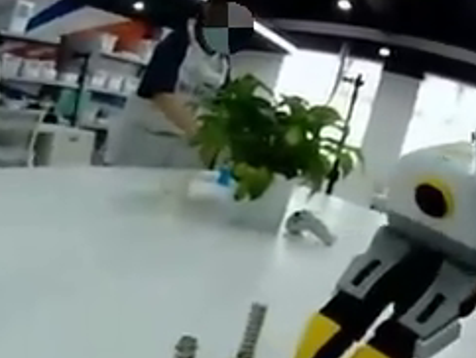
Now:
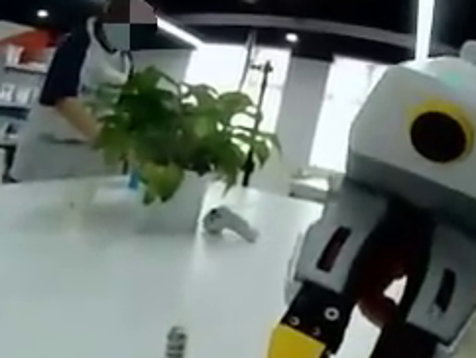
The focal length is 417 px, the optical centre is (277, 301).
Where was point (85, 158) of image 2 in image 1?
[180, 151]
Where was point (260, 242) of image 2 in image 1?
[336, 246]
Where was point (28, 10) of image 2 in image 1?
[124, 2]
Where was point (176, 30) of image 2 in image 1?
[271, 34]
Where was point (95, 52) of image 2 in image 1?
[194, 53]
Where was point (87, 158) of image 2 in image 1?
[182, 151]
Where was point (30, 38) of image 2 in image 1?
[125, 28]
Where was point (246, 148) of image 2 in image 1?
[333, 159]
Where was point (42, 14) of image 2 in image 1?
[138, 6]
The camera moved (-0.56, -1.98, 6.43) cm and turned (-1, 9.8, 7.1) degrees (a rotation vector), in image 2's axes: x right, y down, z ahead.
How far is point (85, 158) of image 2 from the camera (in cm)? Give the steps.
Same point in image 1: (180, 151)
Lens distortion: too large to triangulate
Depth ≈ 133.9 cm
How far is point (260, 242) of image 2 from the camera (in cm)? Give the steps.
Same point in image 1: (336, 246)
Lens distortion: small
Corrected for the turn = (336, 246) rotated by (1, -9.8, -7.1) degrees = (257, 237)
Disparity in y = 237 - 242 = -5 px, too small to triangulate
Depth ≈ 87.7 cm
